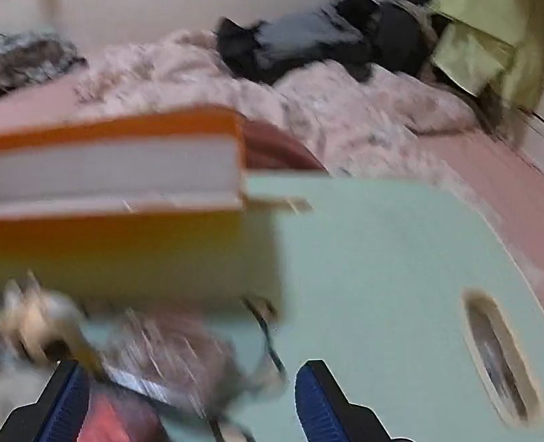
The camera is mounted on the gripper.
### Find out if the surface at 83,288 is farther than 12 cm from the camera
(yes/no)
yes

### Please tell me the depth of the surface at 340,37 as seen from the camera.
91.5 cm

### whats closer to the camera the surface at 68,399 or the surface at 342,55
the surface at 68,399

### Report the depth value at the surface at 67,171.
27.1 cm

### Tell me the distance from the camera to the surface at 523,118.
69.8 cm

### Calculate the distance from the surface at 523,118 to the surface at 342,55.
43.6 cm

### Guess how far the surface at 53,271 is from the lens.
18.8 cm

